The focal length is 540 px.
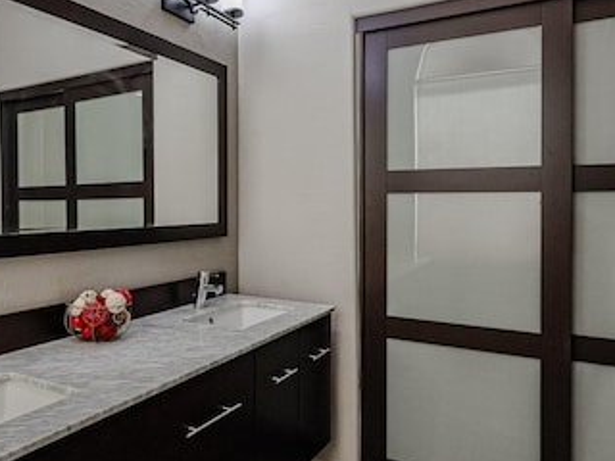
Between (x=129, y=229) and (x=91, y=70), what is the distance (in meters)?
0.63

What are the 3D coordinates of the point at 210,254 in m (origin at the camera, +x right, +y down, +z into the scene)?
(-0.49, 0.11, 2.65)

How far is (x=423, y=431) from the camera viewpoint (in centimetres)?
255

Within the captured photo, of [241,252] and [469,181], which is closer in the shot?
[469,181]

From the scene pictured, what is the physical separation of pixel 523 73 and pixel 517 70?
3 centimetres

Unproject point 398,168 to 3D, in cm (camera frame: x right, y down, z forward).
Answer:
(40, -29, 253)

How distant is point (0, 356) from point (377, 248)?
5.35 feet

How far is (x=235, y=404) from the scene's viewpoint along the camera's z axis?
1.79 metres

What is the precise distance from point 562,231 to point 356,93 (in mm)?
1034

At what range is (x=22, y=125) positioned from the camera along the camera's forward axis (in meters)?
1.66

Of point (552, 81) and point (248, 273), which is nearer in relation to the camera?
point (552, 81)

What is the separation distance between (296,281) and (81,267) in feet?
3.63

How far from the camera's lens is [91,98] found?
194 centimetres

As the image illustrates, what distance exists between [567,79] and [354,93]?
2.80 feet

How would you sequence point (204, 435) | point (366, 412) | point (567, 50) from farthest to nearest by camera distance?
point (366, 412), point (567, 50), point (204, 435)

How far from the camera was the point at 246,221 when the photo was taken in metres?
2.83

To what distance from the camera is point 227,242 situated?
2.79 meters

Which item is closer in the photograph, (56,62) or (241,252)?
(56,62)

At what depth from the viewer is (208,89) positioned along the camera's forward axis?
260cm

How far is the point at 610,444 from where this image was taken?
2.26 metres

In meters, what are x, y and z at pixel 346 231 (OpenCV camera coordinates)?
(0.17, 0.00, 2.57)

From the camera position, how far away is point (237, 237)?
9.37 feet

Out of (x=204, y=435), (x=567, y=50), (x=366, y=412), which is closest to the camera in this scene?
(x=204, y=435)
